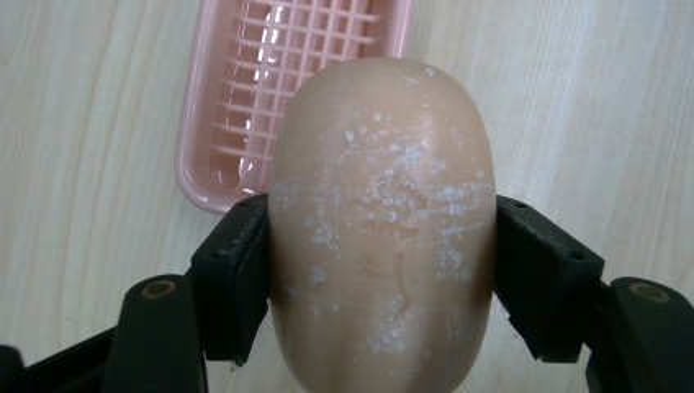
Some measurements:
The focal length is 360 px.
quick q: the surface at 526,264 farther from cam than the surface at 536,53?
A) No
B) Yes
A)
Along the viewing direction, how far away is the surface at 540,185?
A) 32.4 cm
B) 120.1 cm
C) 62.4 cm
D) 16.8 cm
D)
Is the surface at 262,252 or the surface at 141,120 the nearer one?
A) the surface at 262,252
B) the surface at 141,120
A)
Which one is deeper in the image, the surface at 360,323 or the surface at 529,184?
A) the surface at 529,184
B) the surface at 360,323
A)
